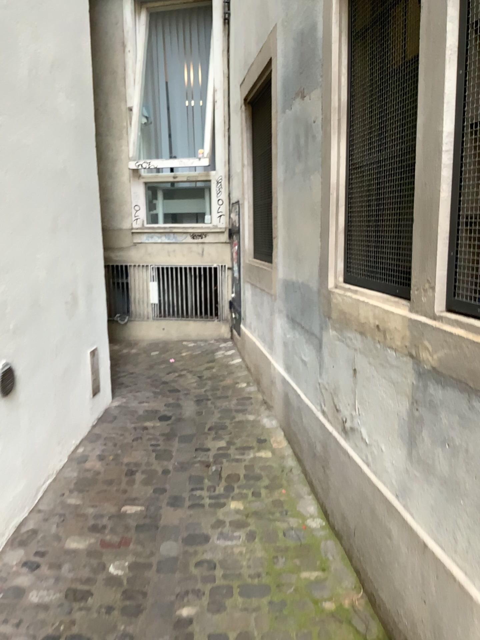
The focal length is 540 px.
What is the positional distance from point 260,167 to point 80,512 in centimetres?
283

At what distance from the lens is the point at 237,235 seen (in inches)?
186

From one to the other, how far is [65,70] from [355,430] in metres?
2.50

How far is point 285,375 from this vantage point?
10.5ft

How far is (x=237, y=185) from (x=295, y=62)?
6.04 feet

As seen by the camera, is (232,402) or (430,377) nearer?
(430,377)

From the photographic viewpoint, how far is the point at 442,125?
1405 mm

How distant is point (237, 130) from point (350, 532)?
3.42 m

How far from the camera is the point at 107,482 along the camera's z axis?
2762 millimetres

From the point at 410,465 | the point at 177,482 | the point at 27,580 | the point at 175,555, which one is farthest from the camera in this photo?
the point at 177,482

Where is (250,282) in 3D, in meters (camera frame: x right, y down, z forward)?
(0.09, -0.25, 4.40)

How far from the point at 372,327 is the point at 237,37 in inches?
138

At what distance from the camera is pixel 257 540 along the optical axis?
230 cm

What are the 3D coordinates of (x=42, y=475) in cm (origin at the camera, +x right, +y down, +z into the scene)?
(-98, 81, 269)

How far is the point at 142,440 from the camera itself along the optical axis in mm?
3248

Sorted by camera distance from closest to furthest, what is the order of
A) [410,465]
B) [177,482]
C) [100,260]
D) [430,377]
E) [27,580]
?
1. [430,377]
2. [410,465]
3. [27,580]
4. [177,482]
5. [100,260]

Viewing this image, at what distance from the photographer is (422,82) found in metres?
1.50

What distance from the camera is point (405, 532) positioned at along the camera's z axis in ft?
5.32

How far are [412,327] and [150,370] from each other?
330 centimetres

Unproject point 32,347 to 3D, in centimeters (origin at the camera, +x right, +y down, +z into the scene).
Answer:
(-99, 17, 258)

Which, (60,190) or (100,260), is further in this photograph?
(100,260)

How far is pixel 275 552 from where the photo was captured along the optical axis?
222 centimetres
